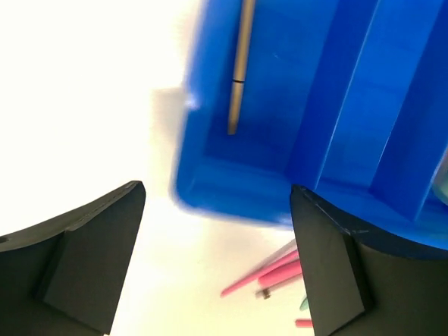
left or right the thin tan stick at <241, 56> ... right
